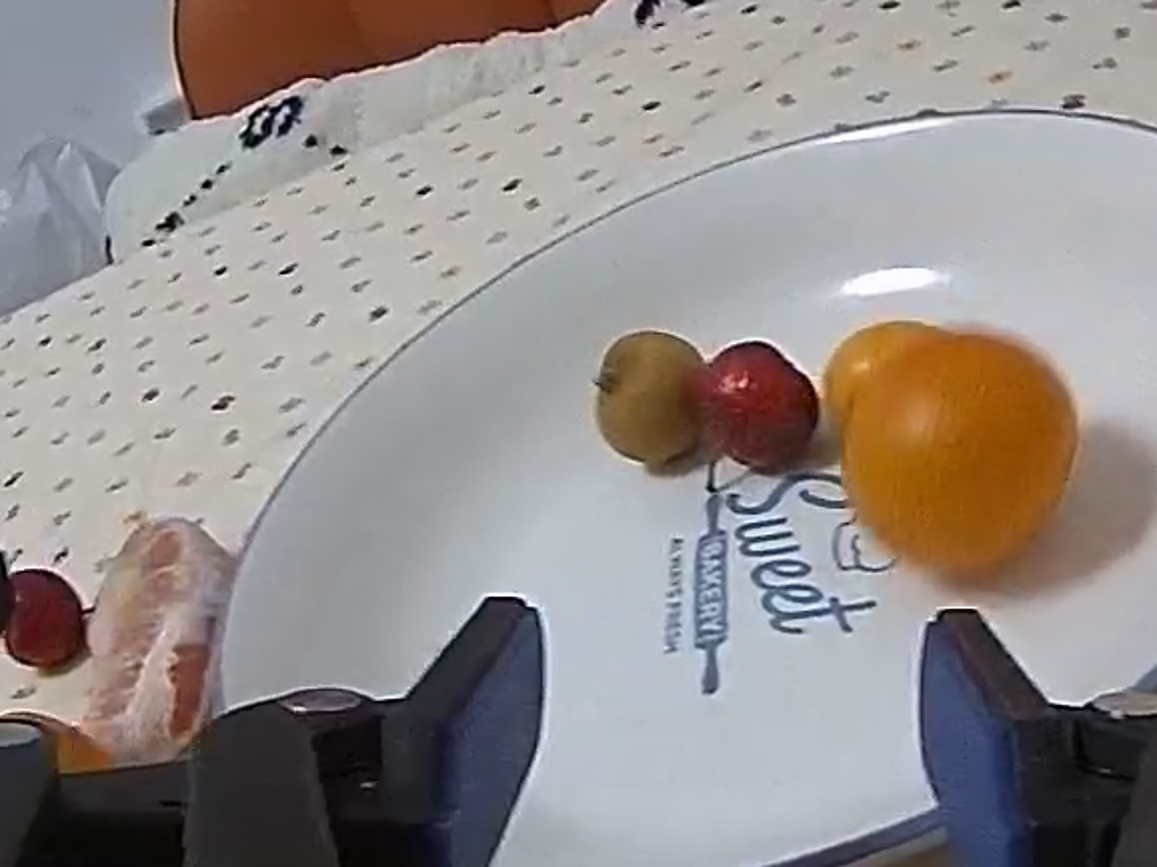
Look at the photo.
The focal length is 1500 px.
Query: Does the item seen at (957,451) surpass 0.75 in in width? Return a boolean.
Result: true
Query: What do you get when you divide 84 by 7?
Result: Twelve
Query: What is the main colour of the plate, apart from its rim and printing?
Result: The plate is mainly white.
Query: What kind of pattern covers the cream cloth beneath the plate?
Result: Small scattered specks
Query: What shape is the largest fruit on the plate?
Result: It is roundish, like a ball.
